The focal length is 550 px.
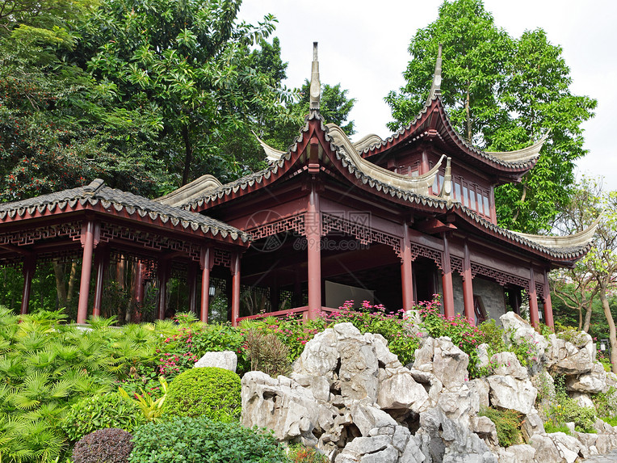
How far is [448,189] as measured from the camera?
40.0 ft

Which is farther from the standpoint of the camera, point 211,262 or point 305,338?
point 211,262

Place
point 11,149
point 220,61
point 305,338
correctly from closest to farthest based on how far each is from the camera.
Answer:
point 305,338 → point 11,149 → point 220,61

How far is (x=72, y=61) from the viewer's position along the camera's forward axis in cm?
1831

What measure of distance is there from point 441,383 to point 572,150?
17.7m

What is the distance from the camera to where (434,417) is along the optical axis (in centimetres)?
690

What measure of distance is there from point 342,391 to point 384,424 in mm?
910

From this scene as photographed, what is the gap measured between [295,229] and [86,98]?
10.6m

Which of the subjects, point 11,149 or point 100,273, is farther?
point 11,149

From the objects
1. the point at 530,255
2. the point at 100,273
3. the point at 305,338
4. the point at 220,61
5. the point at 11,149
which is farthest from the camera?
the point at 220,61

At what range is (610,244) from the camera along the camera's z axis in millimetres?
21360

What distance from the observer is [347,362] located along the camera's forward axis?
7.19 metres

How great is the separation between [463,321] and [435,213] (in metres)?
2.83

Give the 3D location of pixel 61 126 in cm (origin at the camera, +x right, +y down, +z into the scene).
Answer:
(-663, -282, 1466)

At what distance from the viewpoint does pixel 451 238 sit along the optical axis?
13.0 metres

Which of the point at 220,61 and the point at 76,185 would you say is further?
the point at 220,61

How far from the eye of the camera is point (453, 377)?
7.96m

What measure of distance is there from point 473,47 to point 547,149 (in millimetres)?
6041

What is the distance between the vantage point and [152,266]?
11844 mm

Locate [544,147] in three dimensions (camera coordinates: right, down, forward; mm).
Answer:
(9787, -3480, 22594)

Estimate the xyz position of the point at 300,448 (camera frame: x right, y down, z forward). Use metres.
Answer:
(-0.08, 2.31, 5.80)

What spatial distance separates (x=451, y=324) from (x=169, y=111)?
12957 millimetres

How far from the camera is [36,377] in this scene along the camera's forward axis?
6.04m
